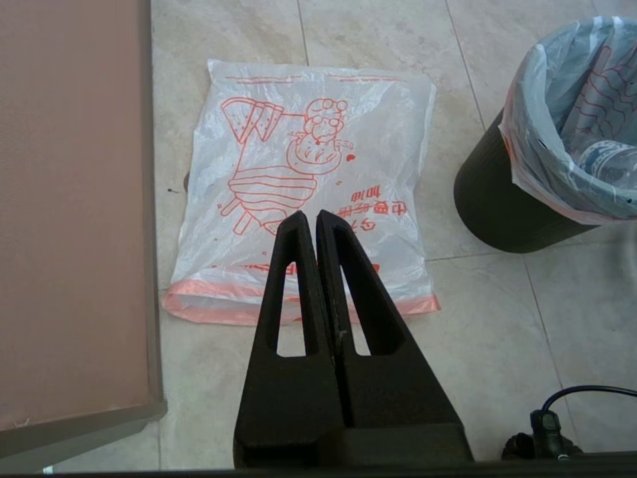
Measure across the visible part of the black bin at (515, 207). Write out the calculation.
Physical size ≈ 18.7 cm
Edge pixels: (470, 153), (547, 246)
Size in the image = √((547 − 470)² + (246 − 153)²) = 121 px
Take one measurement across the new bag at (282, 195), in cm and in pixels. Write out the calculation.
Physical size ≈ 35.8 cm
Edge pixels: (188, 190), (414, 204)
Size in the image = √((414 − 188)² + (204 − 190)²) = 226 px
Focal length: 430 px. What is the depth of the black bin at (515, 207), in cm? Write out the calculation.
Distance from the camera = focal length × physical size ÷ size in the image = 430 × 18.7 ÷ 121 = 66.5 cm
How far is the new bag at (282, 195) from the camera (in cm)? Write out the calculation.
Distance from the camera = focal length × physical size ÷ size in the image = 430 × 35.8 ÷ 226 = 68.1 cm
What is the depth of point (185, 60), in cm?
83.0
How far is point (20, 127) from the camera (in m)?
0.35
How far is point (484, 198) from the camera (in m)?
0.65
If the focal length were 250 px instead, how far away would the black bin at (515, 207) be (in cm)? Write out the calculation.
Distance from the camera = focal length × physical size ÷ size in the image = 250 × 18.7 ÷ 121 = 38.6 cm
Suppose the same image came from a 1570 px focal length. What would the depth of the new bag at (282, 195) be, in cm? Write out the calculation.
Distance from the camera = focal length × physical size ÷ size in the image = 1570 × 35.8 ÷ 226 = 248.7 cm
